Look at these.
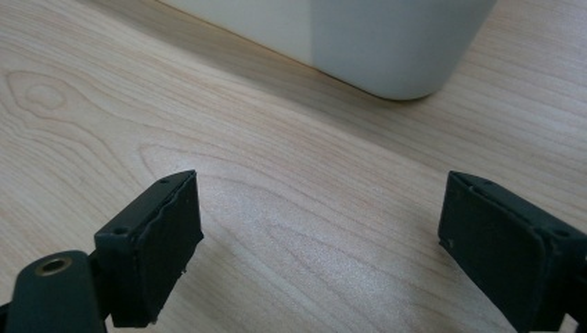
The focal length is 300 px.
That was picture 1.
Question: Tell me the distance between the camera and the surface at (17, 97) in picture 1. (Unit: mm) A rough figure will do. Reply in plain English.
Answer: Close to 150 mm.

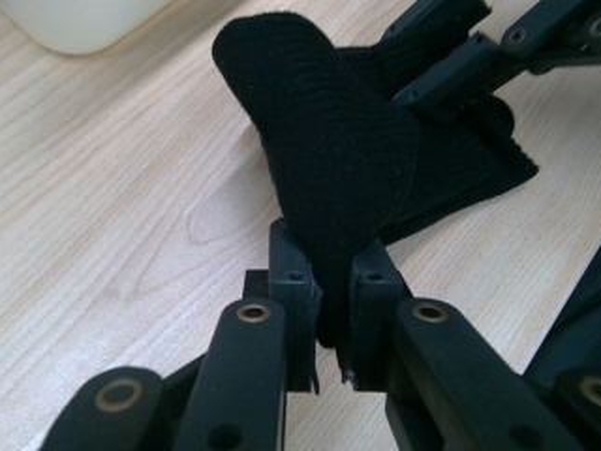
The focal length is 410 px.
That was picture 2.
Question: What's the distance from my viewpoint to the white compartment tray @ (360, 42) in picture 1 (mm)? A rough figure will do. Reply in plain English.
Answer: About 114 mm from the camera.

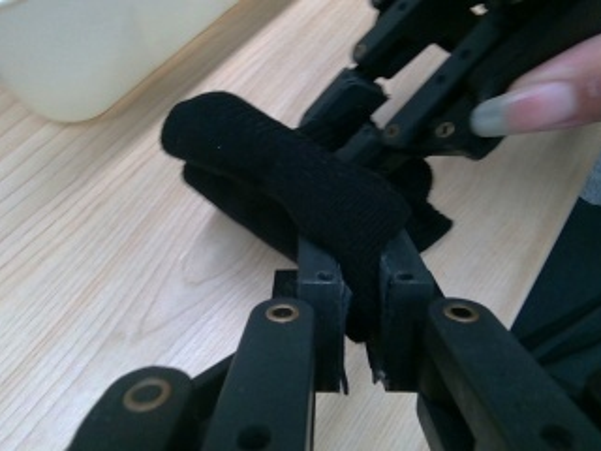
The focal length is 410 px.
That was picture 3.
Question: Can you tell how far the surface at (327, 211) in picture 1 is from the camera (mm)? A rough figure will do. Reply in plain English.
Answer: 113 mm.

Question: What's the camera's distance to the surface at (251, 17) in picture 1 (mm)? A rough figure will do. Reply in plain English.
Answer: The surface at (251, 17) in picture 1 sits about 139 mm away.

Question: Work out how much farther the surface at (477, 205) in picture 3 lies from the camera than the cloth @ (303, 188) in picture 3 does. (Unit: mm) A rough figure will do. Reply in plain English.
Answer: Approximately 110 mm.

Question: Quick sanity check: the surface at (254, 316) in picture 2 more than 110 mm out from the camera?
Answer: no

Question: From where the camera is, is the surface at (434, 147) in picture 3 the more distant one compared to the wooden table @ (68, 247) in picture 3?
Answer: no

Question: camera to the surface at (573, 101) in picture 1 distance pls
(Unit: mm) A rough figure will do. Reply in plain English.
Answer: 130 mm or so.

